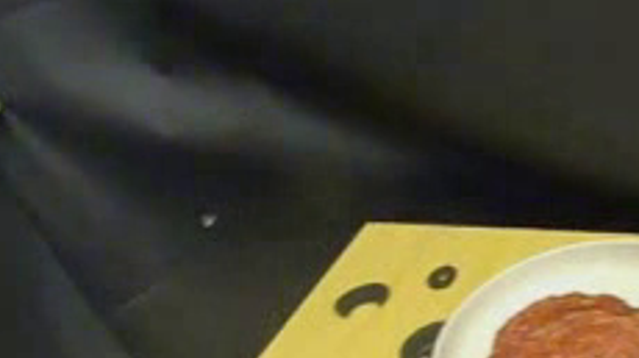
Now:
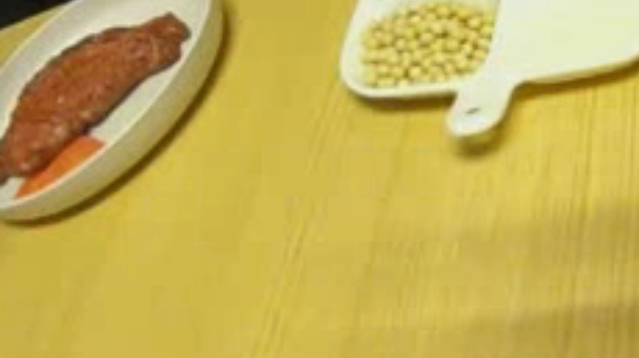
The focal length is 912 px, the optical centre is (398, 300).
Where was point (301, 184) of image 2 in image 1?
out of view
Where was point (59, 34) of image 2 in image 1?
[541, 278]
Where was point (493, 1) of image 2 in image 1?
out of view
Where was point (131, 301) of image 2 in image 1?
out of view
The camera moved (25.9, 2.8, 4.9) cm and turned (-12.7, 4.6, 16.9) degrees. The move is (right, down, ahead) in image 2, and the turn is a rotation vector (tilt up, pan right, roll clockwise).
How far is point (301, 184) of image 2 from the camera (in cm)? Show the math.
Same point in image 1: out of view, so can't triangulate
Depth ≈ 40.8 cm
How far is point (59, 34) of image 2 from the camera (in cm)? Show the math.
Same point in image 1: (541, 278)
Lens distortion: too large to triangulate
Depth ≈ 58.5 cm
